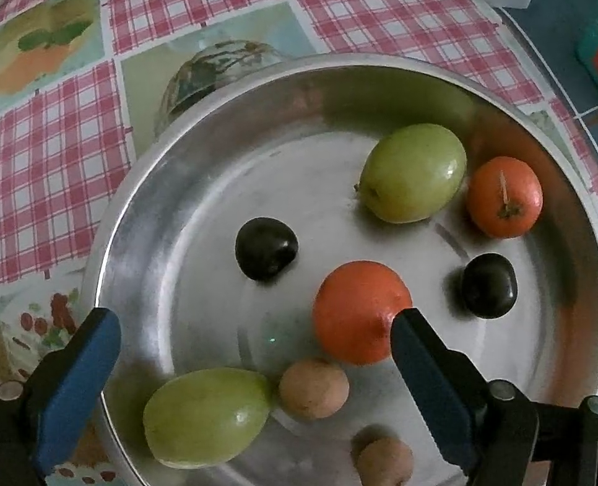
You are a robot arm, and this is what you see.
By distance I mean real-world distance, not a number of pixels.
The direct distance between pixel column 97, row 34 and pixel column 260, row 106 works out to 156 mm.
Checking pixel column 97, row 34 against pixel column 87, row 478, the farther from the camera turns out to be pixel column 97, row 34.
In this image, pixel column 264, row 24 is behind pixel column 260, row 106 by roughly 43 mm.
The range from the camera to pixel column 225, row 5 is 212 mm.
